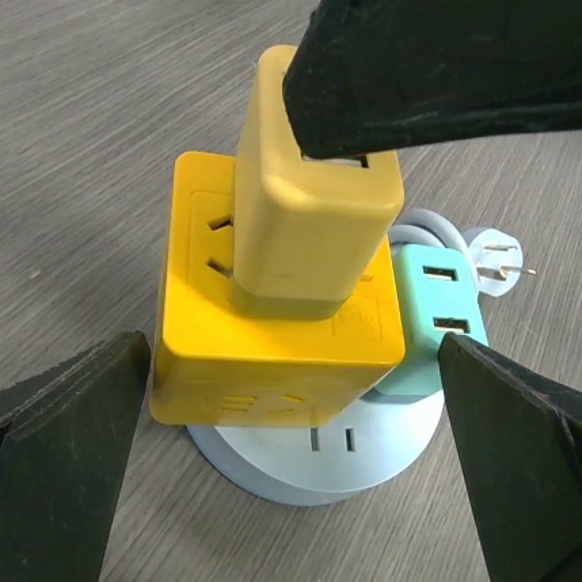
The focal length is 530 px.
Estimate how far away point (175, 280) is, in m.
0.12
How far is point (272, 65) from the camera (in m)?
0.10
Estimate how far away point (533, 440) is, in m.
0.09
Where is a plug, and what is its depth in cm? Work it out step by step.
Location: (437, 295)
Opposite edges: (420, 399), (451, 249)
Size in the image = √((451 − 420)² + (399 − 249)²) = 153 px
Actual size ≈ 5.0 cm
Distance = focal length × actual size / size in the image = 530 × 5.0 / 153 = 17.3 cm
